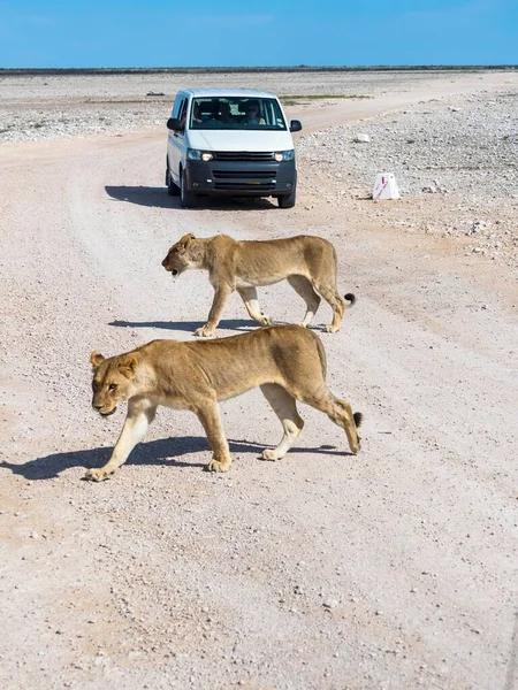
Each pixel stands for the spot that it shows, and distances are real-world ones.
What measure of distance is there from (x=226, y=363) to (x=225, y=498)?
0.95 m

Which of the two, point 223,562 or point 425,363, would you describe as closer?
point 223,562

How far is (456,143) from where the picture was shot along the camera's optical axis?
33.7 m

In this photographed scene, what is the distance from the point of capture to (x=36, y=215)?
21125 millimetres

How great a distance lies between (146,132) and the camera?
1636 inches

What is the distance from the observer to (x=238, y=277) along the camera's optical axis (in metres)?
11.9

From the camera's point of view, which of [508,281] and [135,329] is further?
[508,281]

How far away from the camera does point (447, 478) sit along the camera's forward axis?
25.7 feet

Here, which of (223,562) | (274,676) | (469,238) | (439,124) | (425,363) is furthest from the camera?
(439,124)

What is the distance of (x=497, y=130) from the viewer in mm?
37031

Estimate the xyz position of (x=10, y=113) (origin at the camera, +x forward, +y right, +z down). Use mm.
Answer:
(56406, -11611, -10856)

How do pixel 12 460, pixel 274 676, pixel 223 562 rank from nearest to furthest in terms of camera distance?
pixel 274 676
pixel 223 562
pixel 12 460

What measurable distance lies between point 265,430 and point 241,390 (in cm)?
106

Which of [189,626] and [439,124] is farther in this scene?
[439,124]

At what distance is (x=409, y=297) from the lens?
1399 cm

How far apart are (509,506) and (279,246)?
16.7ft

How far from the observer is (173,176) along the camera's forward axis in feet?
76.5

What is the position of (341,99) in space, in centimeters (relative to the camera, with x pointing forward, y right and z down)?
(6738, 460, -1374)

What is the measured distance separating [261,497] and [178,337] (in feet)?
14.9

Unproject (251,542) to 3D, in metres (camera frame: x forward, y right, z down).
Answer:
(6.86, -0.04, 1.12)

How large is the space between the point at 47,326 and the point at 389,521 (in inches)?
250

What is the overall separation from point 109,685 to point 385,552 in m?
1.93

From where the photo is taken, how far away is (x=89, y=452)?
8.53m
